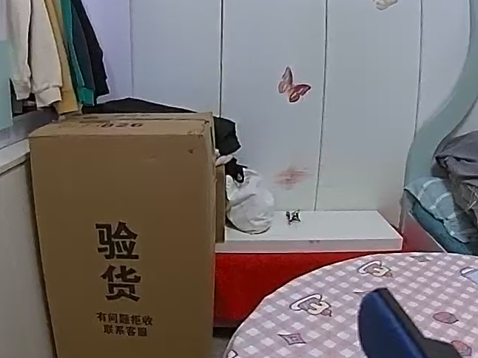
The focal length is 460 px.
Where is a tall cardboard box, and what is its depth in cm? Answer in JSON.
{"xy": [122, 186], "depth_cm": 108.0}
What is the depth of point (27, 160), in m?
1.142
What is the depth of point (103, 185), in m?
1.084
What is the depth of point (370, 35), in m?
1.581
